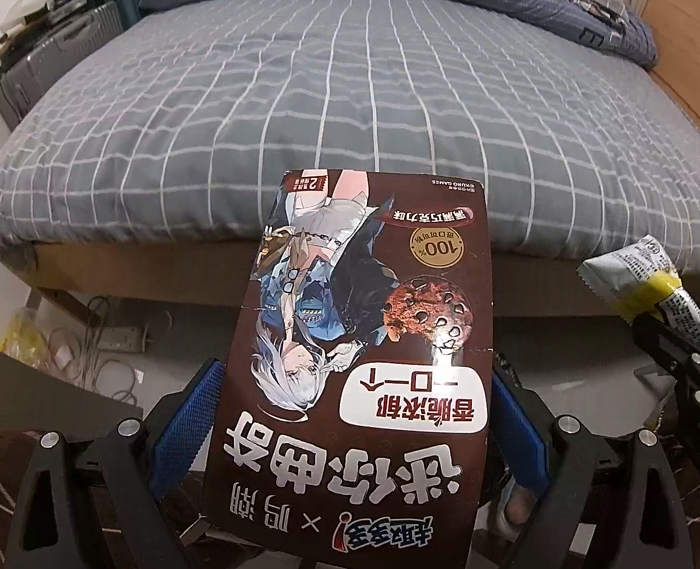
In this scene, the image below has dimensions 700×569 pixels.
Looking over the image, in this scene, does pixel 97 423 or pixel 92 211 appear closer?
pixel 92 211

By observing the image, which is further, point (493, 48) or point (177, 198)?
point (493, 48)

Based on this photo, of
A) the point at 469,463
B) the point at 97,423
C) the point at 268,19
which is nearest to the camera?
the point at 469,463

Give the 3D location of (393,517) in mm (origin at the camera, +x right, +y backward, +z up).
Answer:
(12, -73, -66)

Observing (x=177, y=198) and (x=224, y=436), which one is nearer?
(x=224, y=436)

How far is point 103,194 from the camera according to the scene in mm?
228

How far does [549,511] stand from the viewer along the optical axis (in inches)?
1.64

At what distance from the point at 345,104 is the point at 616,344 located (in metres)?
0.983

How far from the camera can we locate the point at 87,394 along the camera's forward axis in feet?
1.826

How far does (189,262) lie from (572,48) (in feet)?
4.158

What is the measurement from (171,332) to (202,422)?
68.7 centimetres

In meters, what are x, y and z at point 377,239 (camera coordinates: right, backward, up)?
(0.010, -0.114, 0.016)

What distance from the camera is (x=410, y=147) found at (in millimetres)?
235

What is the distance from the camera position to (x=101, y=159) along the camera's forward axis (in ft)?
0.738

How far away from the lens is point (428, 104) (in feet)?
0.896

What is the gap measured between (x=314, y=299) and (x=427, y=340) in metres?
0.040

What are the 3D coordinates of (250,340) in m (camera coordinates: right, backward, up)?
(-0.034, -0.105, -0.019)

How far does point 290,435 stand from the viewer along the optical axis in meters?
0.089

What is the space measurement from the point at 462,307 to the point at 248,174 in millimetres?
197

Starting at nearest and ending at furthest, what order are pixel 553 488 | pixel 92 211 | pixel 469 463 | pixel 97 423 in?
pixel 553 488 → pixel 469 463 → pixel 92 211 → pixel 97 423

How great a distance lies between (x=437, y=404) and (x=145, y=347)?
75.9cm

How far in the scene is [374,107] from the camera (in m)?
0.258

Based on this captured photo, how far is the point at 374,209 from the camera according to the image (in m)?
0.120
